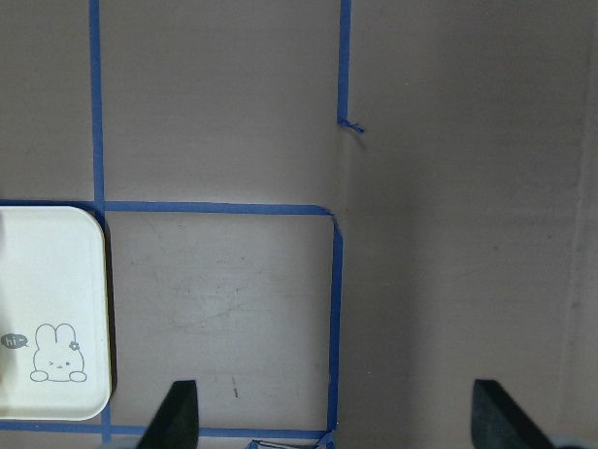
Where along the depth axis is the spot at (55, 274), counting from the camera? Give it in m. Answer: 0.460 m
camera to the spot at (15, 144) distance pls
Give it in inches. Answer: 17.6 in
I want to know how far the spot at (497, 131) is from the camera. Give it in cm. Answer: 43.8 cm
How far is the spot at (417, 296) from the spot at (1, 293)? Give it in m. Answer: 0.426 m
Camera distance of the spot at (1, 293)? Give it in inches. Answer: 18.2 in
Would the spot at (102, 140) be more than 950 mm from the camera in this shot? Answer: No
